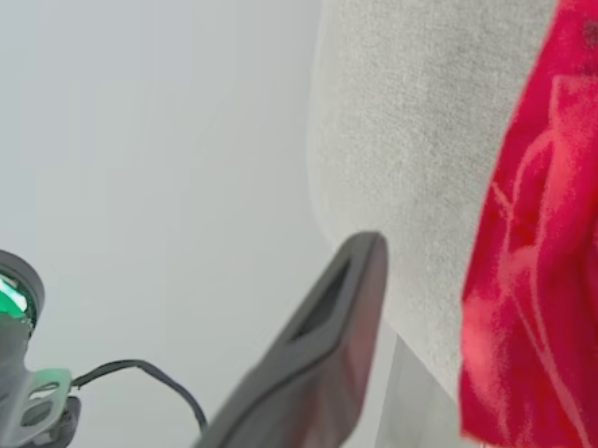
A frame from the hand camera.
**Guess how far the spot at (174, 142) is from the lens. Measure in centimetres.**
74.0

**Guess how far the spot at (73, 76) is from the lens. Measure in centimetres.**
69.7

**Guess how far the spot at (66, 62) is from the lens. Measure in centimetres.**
69.2

